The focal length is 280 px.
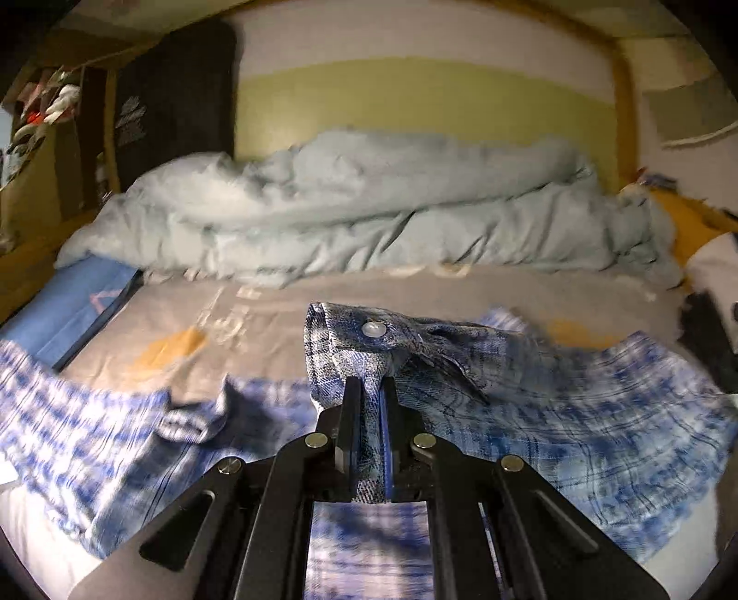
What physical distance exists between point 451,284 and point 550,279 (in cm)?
20.1

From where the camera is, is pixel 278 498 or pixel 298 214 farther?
pixel 298 214

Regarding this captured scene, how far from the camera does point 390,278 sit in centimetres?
47.4

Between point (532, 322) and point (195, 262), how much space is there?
0.644 metres

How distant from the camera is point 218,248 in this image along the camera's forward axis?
0.509 metres

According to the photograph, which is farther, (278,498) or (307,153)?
(307,153)

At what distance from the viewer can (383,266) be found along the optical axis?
496 millimetres

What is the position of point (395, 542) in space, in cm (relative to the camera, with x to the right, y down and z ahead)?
(1.7, 14.4, 13.3)

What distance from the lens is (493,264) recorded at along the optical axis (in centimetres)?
48.2

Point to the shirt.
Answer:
(577,416)

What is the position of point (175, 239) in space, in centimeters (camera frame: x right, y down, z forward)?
(-42.8, -15.8, 50.7)

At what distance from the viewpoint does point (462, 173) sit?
47.1 cm

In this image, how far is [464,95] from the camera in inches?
26.09

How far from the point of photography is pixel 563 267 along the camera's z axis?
1.569 ft

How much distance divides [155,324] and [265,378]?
28.7 centimetres

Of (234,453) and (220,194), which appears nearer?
(234,453)

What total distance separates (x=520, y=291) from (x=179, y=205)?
2.274 feet

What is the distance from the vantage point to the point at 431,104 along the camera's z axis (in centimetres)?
68.4
